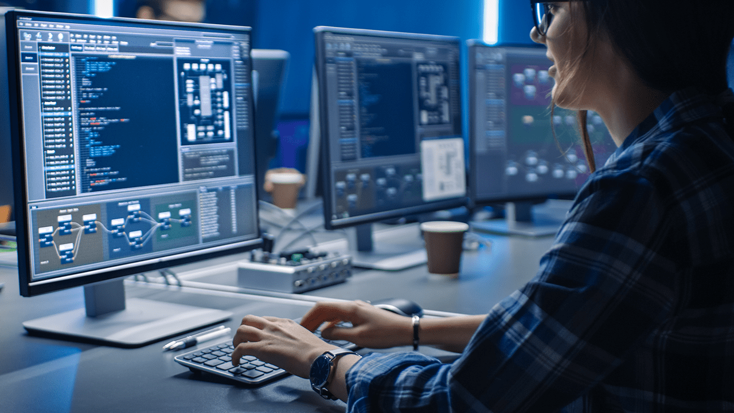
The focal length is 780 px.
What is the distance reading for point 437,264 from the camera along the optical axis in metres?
1.74

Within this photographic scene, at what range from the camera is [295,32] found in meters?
3.98

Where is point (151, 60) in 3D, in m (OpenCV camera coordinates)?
(-0.35, -0.24, 1.25)

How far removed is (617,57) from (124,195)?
2.54ft

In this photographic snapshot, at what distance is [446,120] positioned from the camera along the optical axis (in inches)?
80.2

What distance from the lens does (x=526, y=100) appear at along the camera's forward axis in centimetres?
226

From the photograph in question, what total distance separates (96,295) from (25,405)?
1.22 feet

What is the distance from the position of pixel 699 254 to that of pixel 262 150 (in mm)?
1907

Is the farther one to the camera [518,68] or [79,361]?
[518,68]

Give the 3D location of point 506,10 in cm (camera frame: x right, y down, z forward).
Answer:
(91, -128, 504)

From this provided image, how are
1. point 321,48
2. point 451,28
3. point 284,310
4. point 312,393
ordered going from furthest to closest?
point 451,28, point 321,48, point 284,310, point 312,393

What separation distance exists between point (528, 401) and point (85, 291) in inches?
32.7

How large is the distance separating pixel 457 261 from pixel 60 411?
3.28ft

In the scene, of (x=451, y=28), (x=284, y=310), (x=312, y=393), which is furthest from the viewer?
(x=451, y=28)

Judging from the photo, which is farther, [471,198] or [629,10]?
[471,198]

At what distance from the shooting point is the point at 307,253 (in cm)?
166

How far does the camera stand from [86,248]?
1185 mm

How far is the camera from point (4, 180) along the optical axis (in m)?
1.67

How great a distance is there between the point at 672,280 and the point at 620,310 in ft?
0.22

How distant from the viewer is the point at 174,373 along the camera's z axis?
108 centimetres

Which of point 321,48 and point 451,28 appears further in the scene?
point 451,28

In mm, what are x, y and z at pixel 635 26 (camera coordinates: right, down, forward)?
(298, -200, 857)

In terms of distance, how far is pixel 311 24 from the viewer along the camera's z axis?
408 centimetres
